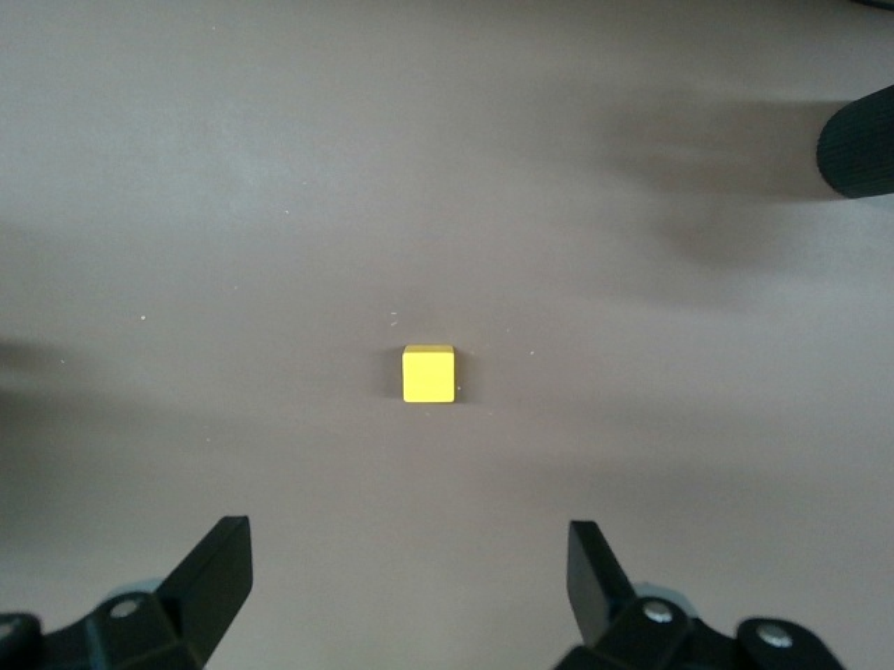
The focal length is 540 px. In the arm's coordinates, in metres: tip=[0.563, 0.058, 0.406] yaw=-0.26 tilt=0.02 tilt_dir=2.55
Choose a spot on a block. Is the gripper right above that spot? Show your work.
Block: at (429, 380)
Spot straight below the gripper: (442, 357)
Error right in the image ≈ -0.013 m
Error up in the image ≈ -0.021 m
Image right, in the arm's axes = (cos(yaw), sin(yaw)) = (cos(-0.26), sin(-0.26)) = (0.966, -0.257)
Image up, in the arm's axes = (-sin(yaw), cos(yaw)) = (0.257, 0.966)
Move = error right × image right + error up × image up = -0.013 × (0.966, -0.257) + (-0.021) × (0.257, 0.966) = (-0.018, -0.017) m
Goal = tip + move = (0.563, 0.058) + (-0.018, -0.017) = (0.545, 0.041) m
Distance to move = √((-0.018)² + (-0.017)²) = 0.025 m
Lined up (within 0.02 m)? 0.025 ≥ 0.02, so no
